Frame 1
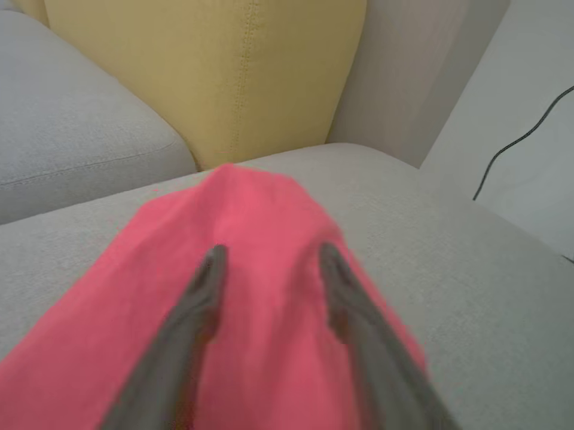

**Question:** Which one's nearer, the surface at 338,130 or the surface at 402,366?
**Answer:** surface at 402,366

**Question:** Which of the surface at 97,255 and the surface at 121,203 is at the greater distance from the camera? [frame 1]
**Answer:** surface at 121,203

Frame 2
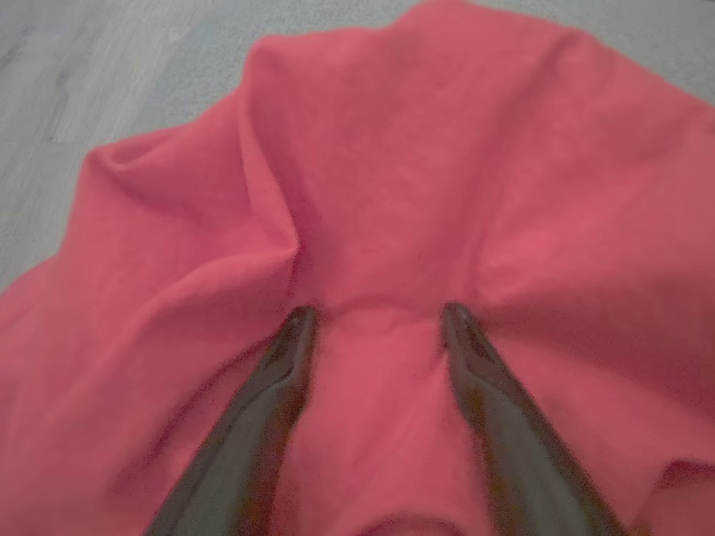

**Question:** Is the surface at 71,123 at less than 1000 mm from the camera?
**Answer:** yes

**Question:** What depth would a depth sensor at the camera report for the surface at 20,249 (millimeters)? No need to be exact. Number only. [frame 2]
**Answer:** 623

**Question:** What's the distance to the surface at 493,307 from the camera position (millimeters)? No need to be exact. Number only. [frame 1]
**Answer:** 309

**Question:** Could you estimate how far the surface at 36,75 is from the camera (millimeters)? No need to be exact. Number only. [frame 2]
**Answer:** 766

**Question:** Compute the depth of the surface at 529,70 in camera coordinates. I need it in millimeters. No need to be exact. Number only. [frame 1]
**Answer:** 638

